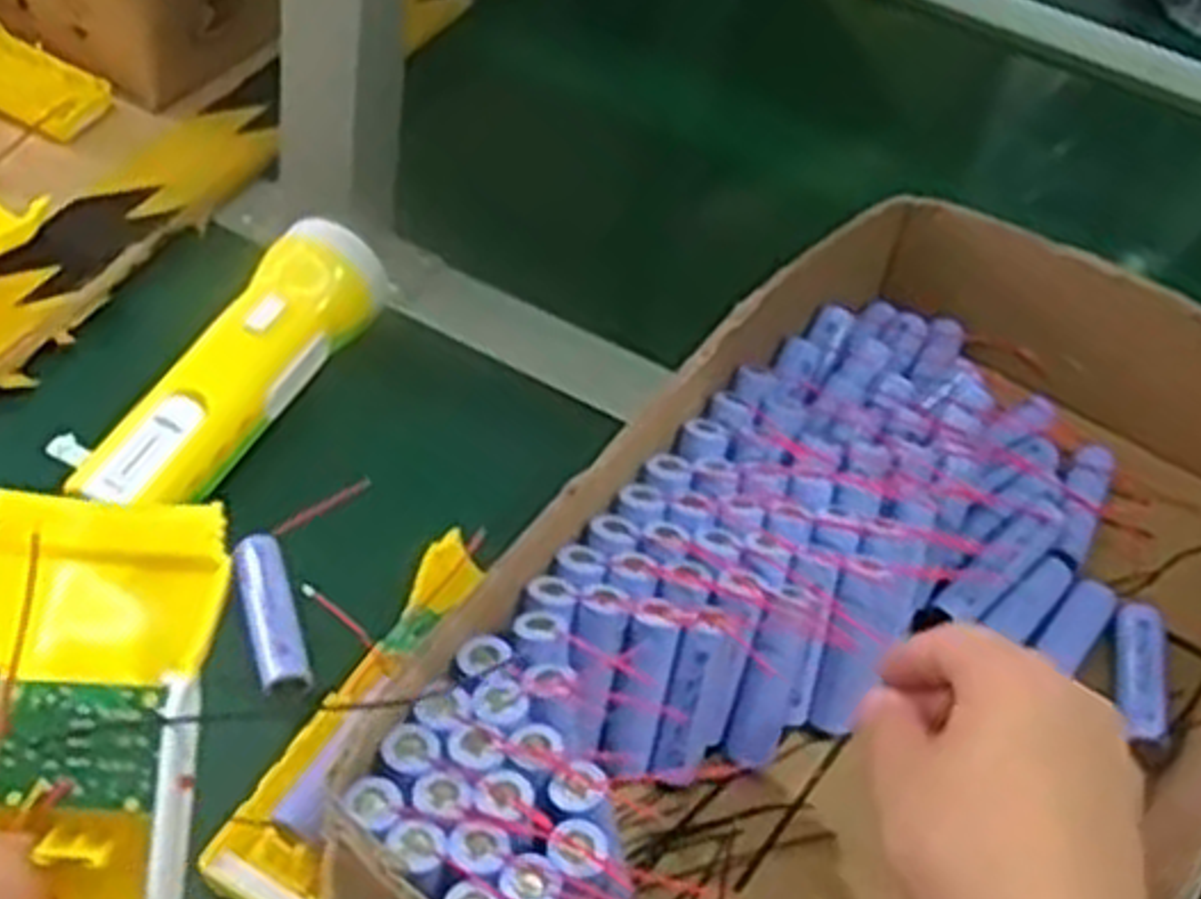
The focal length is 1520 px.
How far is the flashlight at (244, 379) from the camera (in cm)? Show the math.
Endpoints: (360, 238), (125, 506)
Actual size ≈ 14.8 cm
Apparent size = √((360 - 125)² + (506 - 238)²) = 356 px
Depth = focal length × actual size / apparent size = 1520 × 14.8 / 356 = 63.2 cm
